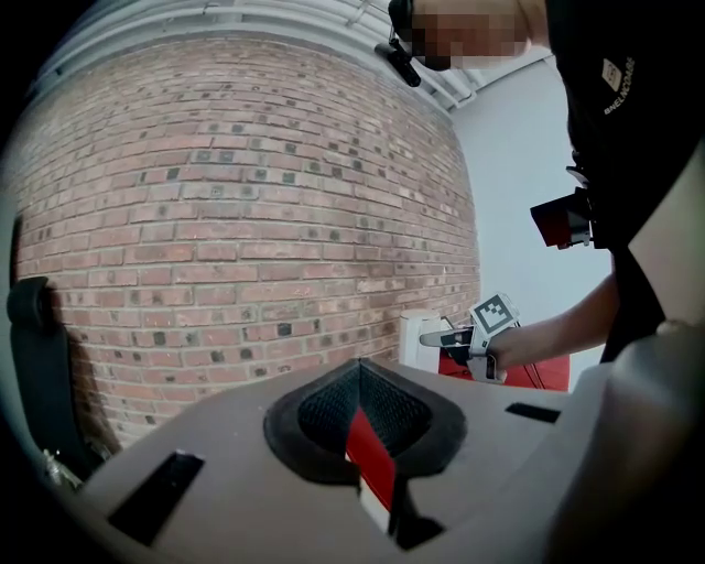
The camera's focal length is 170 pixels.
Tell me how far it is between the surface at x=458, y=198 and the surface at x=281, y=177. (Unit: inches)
42.1 in

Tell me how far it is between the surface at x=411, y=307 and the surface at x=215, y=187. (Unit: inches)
32.8 in

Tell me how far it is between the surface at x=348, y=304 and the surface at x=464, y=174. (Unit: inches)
52.0 in

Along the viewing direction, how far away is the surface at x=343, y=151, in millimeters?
538 mm

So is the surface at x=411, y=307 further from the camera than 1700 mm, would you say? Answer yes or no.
No

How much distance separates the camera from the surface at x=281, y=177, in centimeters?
44.3 cm

